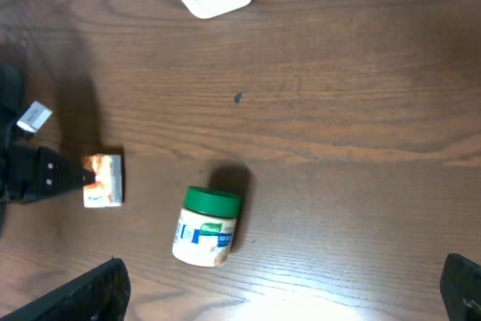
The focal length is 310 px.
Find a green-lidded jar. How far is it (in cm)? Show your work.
Pixel: (211, 205)
Edge pixels: (179, 220), (232, 233)
Apparent size = sqrt((232 - 179)**2 + (233 - 220)**2) = 55 px
Physical size ~ 6.2 cm
Depth = focal length * physical size / apparent size = 310 * 6.2 / 55 = 34.9 cm
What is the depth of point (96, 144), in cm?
47.9
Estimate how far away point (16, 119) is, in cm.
39.6
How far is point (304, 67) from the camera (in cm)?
39.5
